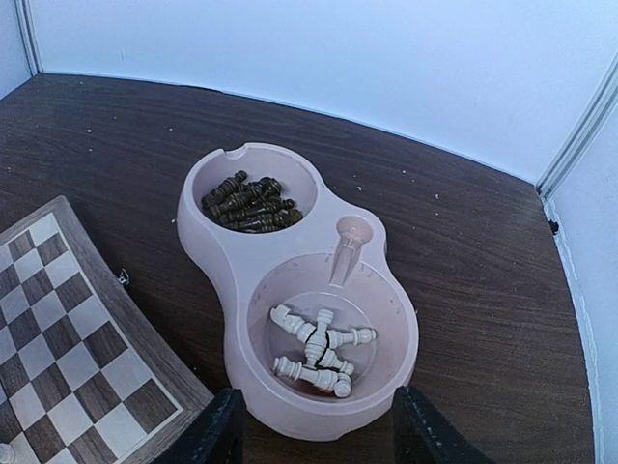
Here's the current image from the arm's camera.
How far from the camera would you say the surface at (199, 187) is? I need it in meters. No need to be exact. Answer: Approx. 0.31 m.
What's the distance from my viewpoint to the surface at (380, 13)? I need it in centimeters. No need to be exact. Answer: Approx. 40 cm.
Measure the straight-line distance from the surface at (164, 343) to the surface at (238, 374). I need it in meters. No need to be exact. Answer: Approx. 0.06 m.
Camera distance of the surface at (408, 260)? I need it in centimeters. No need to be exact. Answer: Approx. 34 cm.
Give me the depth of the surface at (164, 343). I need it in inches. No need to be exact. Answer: Approx. 9 in.
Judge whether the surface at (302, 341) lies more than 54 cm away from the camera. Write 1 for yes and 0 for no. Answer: 0
